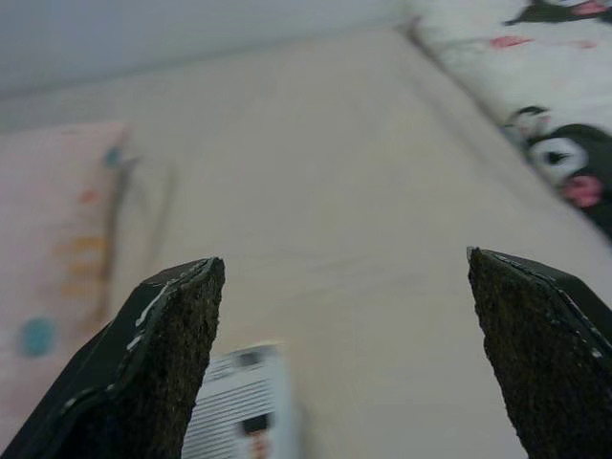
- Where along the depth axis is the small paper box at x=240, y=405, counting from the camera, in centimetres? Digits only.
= 32.6
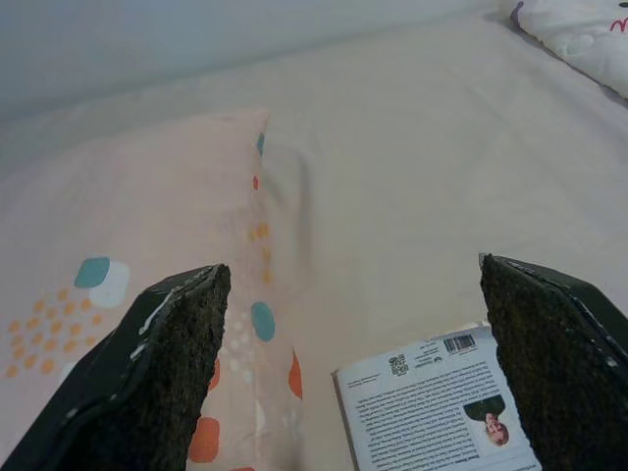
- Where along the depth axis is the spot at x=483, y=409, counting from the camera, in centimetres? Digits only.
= 32.8
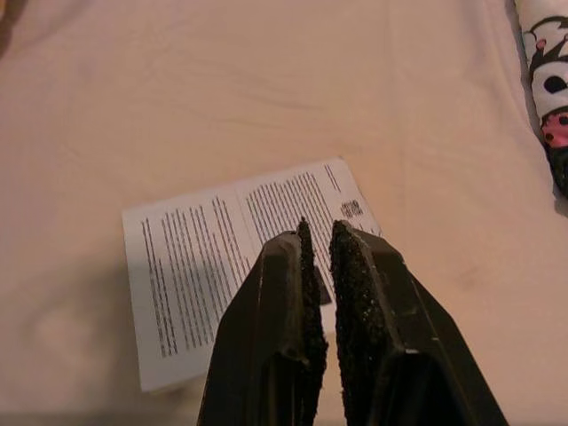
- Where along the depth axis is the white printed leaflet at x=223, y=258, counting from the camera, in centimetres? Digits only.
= 29.3
